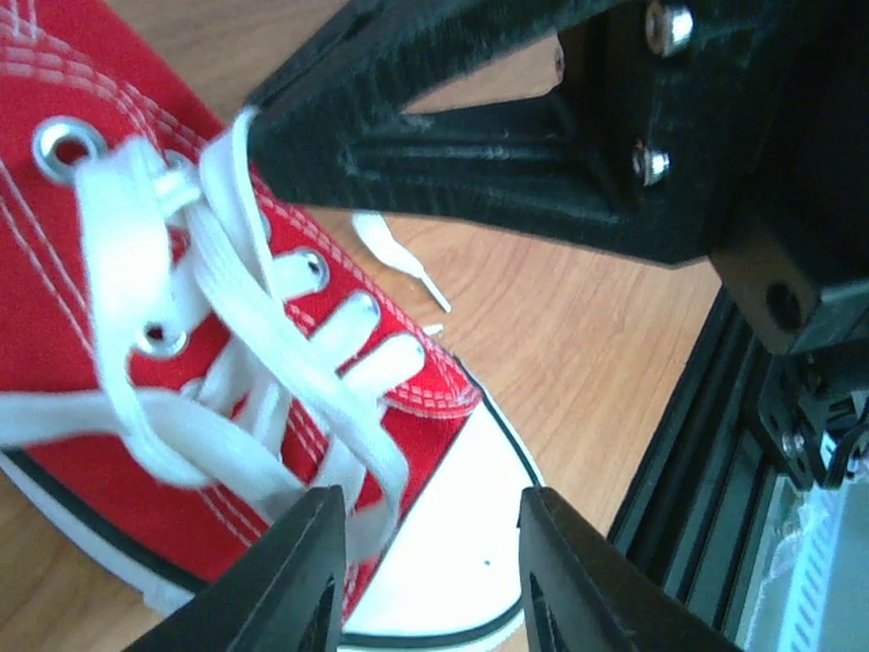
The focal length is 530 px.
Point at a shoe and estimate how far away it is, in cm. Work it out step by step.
Position in the image: (207, 366)
Edge pixels: (33, 501), (341, 249)
Apparent size = √((341 - 33)² + (501 - 249)²) = 398 px
Actual size ≈ 7.9 cm
Depth = focal length · actual size / apparent size = 530 · 7.9 / 398 = 10.5 cm
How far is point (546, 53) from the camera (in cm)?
28.0
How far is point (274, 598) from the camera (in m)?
0.063
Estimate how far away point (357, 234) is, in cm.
18.5
